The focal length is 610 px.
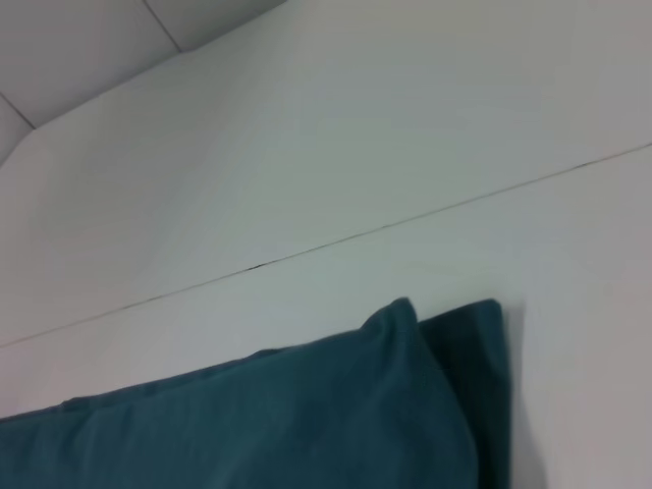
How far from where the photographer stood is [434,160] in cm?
46.9

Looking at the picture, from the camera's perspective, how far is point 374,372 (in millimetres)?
329

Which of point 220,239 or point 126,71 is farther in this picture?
point 126,71

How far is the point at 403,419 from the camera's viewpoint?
11.75 inches

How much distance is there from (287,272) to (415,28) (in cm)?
32.4

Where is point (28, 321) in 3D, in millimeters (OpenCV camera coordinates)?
(-313, 77, 642)

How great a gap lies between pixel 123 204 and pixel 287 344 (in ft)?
1.31

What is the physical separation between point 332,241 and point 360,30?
353 millimetres

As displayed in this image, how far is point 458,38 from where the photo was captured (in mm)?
580

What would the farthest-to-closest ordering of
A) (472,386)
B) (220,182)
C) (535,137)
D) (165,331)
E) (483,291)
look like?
(220,182) → (165,331) → (535,137) → (483,291) → (472,386)

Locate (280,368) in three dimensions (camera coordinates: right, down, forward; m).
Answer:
(-0.031, 0.073, 0.374)

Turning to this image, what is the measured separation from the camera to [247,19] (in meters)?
0.95

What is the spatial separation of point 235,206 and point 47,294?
24.3 cm

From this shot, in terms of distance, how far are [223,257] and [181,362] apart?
107 mm

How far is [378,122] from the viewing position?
55.1 centimetres

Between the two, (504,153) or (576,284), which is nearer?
(576,284)

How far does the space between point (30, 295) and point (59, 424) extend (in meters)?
0.25

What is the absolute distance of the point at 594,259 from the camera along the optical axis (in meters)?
0.33

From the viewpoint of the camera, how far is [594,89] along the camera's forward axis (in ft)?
1.41

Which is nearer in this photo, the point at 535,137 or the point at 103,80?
the point at 535,137

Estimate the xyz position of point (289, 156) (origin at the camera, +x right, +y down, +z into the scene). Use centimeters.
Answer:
(-4.1, -8.7, 59.5)

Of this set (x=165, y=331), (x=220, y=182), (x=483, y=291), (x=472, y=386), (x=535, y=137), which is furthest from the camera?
(x=220, y=182)

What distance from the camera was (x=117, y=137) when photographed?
90.7cm
